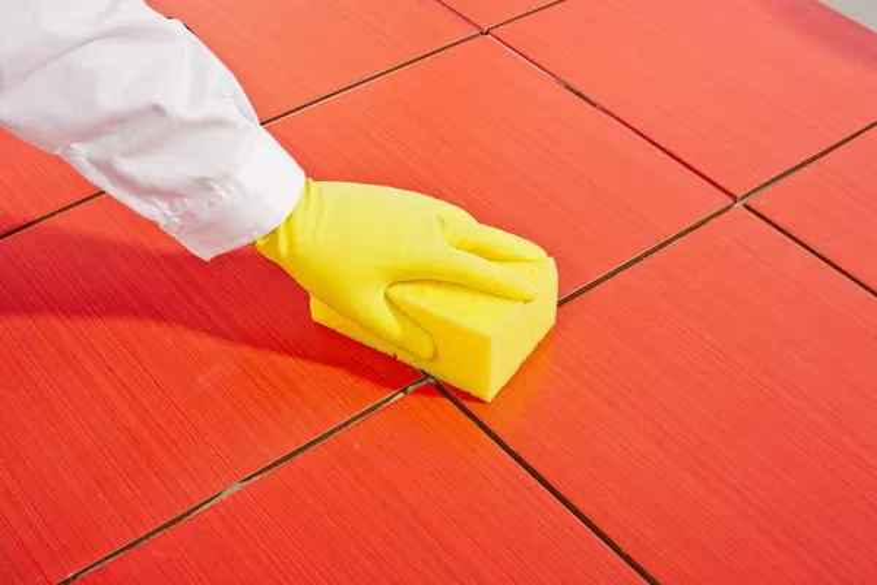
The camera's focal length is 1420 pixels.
In the real world, the longest dimension of the yellow sponge near 465,326 is about 0.16 m.
Straight-line distance, the yellow sponge near 465,326 to the sleeve cuff near 243,204: 0.16 m.
The real width of the yellow rubber glove near 389,253 is roughly 0.10 m.
